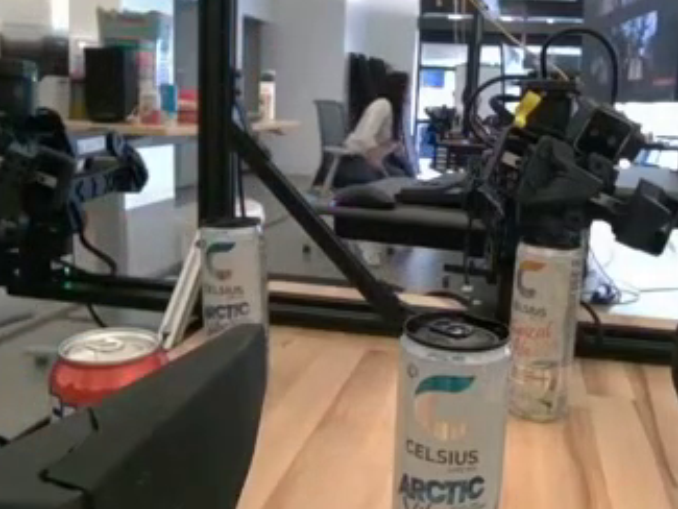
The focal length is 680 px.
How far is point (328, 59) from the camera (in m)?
5.288
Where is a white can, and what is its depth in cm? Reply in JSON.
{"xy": [232, 236], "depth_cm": 57.8}
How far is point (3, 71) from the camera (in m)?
0.772
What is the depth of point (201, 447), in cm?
8.2
